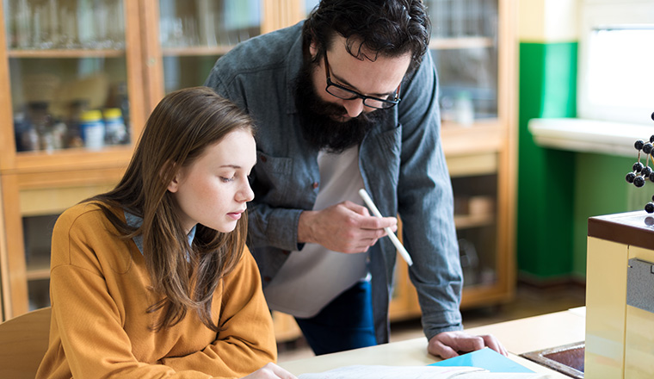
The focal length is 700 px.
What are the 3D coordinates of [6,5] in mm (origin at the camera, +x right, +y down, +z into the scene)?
(-1168, -669, 2553)

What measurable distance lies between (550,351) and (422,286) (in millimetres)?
290

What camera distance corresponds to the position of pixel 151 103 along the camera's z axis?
2.76 m

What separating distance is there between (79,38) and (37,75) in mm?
217

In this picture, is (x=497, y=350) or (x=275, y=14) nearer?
(x=497, y=350)

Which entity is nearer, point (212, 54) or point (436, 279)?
point (436, 279)

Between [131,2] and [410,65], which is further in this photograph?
[131,2]

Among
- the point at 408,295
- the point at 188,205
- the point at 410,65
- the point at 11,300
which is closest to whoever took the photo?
the point at 188,205

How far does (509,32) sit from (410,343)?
236 centimetres

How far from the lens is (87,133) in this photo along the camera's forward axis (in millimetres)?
2742

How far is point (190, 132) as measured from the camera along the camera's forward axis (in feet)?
3.58

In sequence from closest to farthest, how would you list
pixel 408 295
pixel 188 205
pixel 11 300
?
pixel 188 205 < pixel 11 300 < pixel 408 295

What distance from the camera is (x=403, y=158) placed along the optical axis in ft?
5.15

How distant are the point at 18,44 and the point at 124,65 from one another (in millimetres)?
386

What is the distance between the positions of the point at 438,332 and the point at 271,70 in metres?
0.65

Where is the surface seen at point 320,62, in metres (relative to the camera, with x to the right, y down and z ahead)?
(-0.01, -0.25, 1.37)

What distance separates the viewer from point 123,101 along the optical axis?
9.18 ft

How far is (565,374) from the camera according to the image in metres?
1.20

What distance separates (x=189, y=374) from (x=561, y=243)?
302 centimetres

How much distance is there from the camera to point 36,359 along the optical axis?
4.07 feet

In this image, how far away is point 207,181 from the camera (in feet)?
3.60

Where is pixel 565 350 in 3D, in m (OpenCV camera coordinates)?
(0.45, 0.30, 1.31)

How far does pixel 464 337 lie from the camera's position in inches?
50.9
